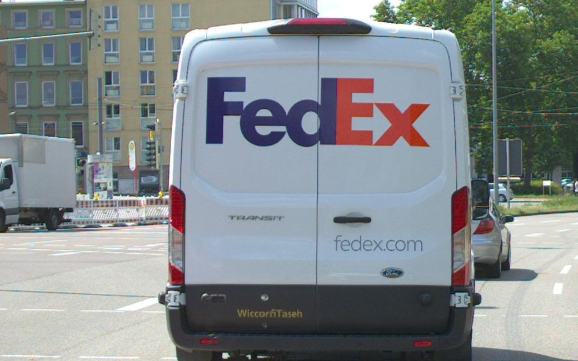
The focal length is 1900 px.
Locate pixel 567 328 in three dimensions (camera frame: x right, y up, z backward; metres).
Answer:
(2.90, -1.53, -19.71)

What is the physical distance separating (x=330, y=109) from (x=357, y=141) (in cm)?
26

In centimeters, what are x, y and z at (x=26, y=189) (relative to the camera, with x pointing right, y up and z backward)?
(-797, -27, -5827)

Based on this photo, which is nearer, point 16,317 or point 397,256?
point 397,256

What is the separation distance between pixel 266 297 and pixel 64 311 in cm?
1041

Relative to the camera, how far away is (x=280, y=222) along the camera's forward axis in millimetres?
11726

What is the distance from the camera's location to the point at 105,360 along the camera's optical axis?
16056mm

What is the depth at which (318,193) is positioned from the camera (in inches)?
463

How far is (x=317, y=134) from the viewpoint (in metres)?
11.8

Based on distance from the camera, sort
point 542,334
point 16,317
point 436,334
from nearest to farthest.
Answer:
point 436,334
point 542,334
point 16,317

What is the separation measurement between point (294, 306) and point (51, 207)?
50.0m

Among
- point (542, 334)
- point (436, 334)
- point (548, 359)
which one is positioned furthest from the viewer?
point (542, 334)

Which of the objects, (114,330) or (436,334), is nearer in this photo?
(436,334)

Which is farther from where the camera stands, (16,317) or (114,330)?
(16,317)

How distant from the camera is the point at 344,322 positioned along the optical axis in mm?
11653

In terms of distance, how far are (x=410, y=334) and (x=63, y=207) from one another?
51.0 metres

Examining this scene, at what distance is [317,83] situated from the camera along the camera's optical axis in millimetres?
11808

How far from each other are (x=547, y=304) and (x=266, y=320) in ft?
41.0

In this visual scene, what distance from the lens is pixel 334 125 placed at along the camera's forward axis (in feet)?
38.6

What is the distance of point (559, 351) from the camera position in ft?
55.7

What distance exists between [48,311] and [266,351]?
10.6 m

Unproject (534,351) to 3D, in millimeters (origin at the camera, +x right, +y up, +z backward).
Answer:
(2195, -1521, -16959)

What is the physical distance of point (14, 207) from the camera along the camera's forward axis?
57366mm
